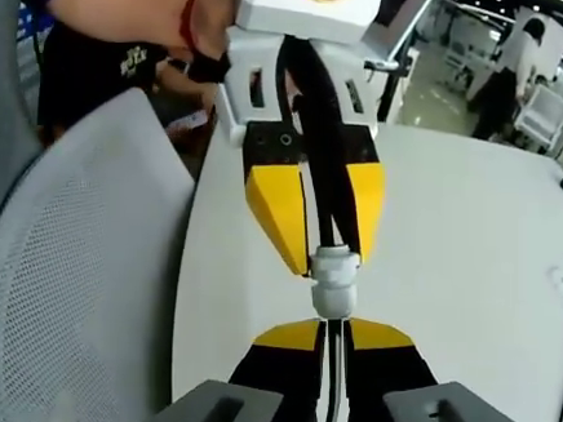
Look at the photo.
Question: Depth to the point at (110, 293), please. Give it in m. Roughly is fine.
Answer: 0.22

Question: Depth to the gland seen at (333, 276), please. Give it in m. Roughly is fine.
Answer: 0.11

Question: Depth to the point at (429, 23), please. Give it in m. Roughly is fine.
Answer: 3.79

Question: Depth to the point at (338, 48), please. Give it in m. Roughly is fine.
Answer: 0.15

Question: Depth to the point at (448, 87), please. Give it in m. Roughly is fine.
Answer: 3.53

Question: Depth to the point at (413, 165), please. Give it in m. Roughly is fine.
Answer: 0.48

